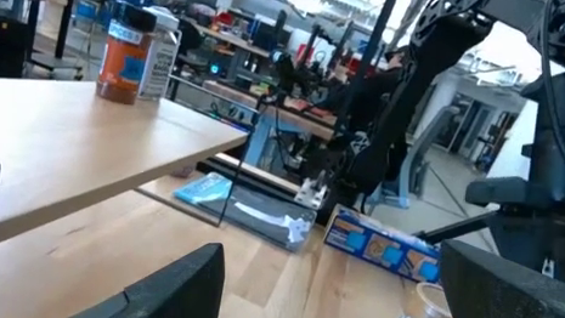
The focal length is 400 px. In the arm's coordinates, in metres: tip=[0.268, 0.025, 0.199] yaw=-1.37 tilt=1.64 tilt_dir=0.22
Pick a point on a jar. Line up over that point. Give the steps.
Jar: at (128, 40)
Spot straight below the gripper: below the picture
Gap right in the picture ≈ -0.204 m
Gap up in the picture ≈ 0.347 m
Picture right, in the arm's axes = (cos(yaw), sin(yaw)) = (cos(-1.37), sin(-1.37)) = (0.199, -0.980)
Picture up, in the arm's axes = (-sin(yaw), cos(yaw)) = (0.980, 0.199)
Move = gap right × picture right + gap up × picture up = -0.204 × (0.199, -0.980) + 0.347 × (0.980, 0.199) = (0.299, 0.269) m
New position = tip + move = (0.268, 0.025) + (0.299, 0.269) = (0.567, 0.294) m
Distance to move = √(0.299² + 0.269²) = 0.402 m
Already lined up (within 0.02 m)? 0.402 ≥ 0.02, so no
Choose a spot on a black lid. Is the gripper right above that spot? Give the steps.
Black lid: at (139, 18)
Spot straight below the gripper: below the picture
Gap right in the picture ≈ -0.201 m
Gap up in the picture ≈ 0.351 m
Picture right, in the arm's axes = (cos(yaw), sin(yaw)) = (cos(-1.37), sin(-1.37)) = (0.199, -0.980)
Picture up, in the arm's axes = (-sin(yaw), cos(yaw)) = (0.980, 0.199)
Move = gap right × picture right + gap up × picture up = -0.201 × (0.199, -0.980) + 0.351 × (0.980, 0.199) = (0.304, 0.267) m
New position = tip + move = (0.268, 0.025) + (0.304, 0.267) = (0.572, 0.292) m
Distance to move = √(0.304² + 0.267²) = 0.405 m
Lined up (within 0.02 m)? 0.405 ≥ 0.02, so no
